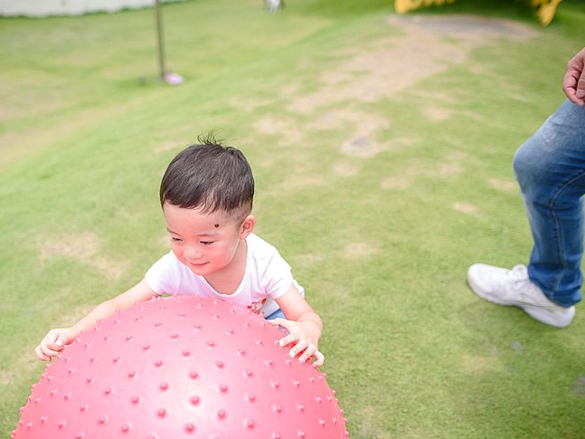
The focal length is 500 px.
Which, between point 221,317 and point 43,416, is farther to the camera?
point 221,317

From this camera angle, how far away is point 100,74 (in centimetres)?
832

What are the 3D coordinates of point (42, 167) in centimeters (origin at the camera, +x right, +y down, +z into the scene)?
(-223, -46, 429)

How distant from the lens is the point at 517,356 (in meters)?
2.54

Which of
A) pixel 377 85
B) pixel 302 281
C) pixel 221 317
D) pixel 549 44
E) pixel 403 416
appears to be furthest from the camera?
pixel 549 44

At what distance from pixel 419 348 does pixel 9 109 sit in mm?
6482

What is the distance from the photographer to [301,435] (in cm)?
130

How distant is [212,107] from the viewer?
552 centimetres

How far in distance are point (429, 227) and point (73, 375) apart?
2670 millimetres

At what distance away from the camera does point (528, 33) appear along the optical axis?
870cm

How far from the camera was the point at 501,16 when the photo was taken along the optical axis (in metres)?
9.72

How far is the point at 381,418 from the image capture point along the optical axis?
212cm

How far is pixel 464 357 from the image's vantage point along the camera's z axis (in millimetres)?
2495

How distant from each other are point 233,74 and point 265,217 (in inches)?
161

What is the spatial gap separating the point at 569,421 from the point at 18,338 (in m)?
2.57

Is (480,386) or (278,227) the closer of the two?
(480,386)

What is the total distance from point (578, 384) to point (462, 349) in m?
0.50

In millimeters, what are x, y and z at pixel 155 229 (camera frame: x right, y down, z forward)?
(-919, 66, 3279)

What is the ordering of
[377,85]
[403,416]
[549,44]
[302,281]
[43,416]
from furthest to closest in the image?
[549,44] > [377,85] > [302,281] > [403,416] > [43,416]

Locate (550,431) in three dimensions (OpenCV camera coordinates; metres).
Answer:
(1.06, 0.88, 2.18)

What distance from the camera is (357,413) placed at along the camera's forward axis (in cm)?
213

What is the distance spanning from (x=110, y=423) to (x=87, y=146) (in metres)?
4.06
